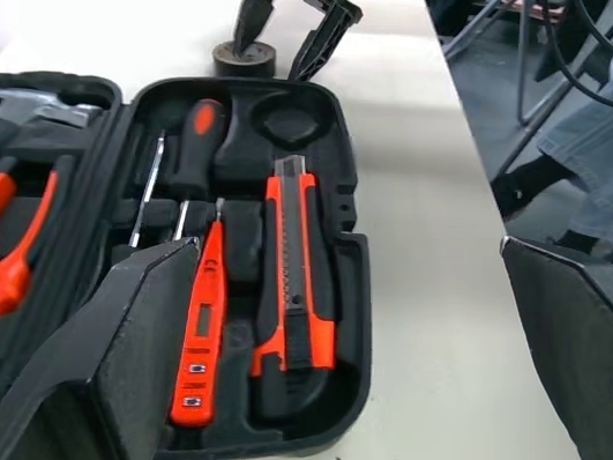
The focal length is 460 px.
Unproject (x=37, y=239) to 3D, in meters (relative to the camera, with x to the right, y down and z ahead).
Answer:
(-0.136, 0.005, 0.232)

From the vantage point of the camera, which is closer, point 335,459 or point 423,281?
point 335,459

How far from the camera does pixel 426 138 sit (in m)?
0.335

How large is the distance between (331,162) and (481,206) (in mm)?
104

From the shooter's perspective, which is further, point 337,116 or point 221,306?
point 337,116

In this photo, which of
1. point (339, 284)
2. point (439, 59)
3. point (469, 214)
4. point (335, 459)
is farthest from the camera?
point (439, 59)

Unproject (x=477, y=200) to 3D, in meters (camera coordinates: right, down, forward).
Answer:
(0.113, -0.020, 0.300)

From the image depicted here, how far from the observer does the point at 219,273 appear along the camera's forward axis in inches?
9.06

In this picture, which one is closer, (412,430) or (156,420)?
(156,420)

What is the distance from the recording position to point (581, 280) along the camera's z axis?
0.075 metres

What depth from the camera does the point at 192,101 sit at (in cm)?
32.3

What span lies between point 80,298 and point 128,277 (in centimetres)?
16.1

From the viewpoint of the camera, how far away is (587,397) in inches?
2.85

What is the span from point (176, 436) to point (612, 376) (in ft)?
0.529

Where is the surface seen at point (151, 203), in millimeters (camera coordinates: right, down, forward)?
(-86, -15, 255)

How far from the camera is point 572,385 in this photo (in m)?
0.076

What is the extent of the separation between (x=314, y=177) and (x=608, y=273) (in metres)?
0.207

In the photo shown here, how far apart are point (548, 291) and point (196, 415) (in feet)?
0.485

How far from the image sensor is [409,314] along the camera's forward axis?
0.792 ft

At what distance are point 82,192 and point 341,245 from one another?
145mm

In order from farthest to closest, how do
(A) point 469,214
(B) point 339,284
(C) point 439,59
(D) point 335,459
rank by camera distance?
1. (C) point 439,59
2. (A) point 469,214
3. (B) point 339,284
4. (D) point 335,459

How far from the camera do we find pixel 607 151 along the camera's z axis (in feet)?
2.748

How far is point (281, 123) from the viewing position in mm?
308
